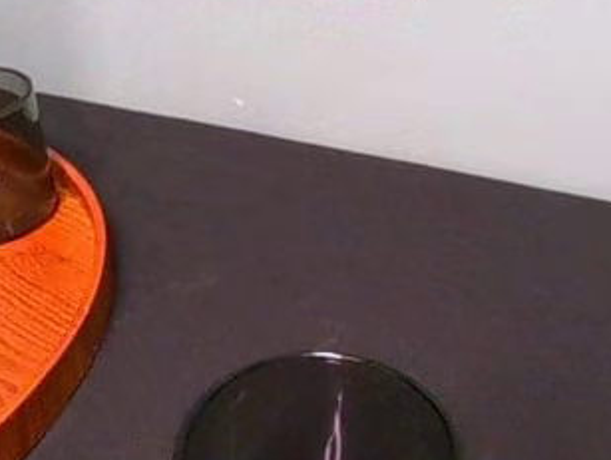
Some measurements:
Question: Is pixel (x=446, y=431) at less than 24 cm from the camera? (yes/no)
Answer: yes

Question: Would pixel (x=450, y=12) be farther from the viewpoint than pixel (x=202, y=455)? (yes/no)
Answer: yes

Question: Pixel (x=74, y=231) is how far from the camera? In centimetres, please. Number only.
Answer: 36.2

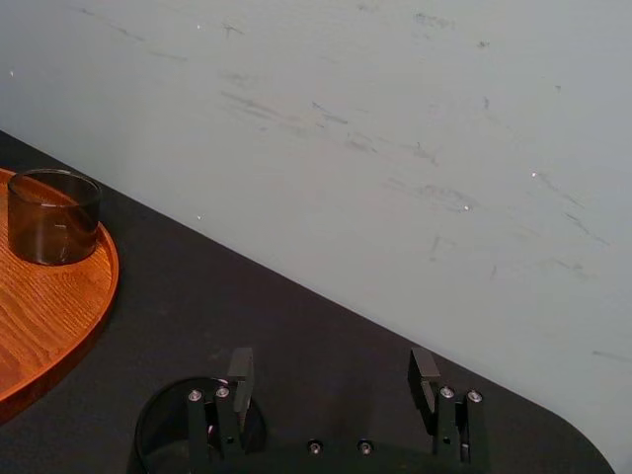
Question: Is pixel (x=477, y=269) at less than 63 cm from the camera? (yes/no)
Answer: yes

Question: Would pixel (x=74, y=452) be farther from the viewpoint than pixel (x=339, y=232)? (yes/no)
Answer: no

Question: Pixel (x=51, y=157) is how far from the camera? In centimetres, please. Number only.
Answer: 49.8

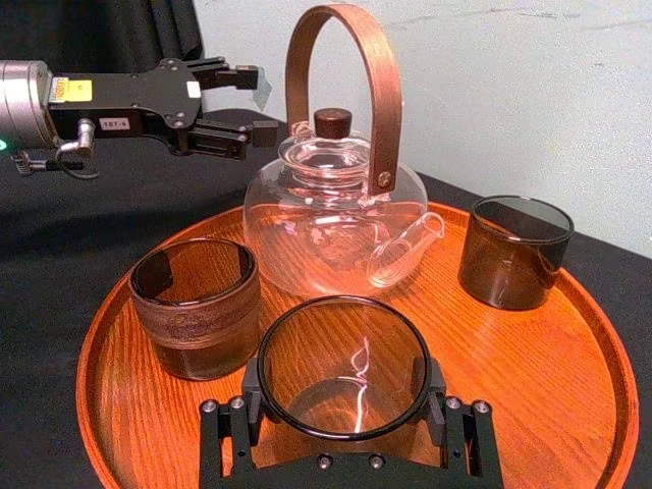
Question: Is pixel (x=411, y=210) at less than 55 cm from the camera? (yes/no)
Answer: yes

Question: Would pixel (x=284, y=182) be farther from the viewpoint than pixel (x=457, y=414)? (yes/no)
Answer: yes

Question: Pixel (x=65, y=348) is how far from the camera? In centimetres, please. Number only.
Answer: 26.4

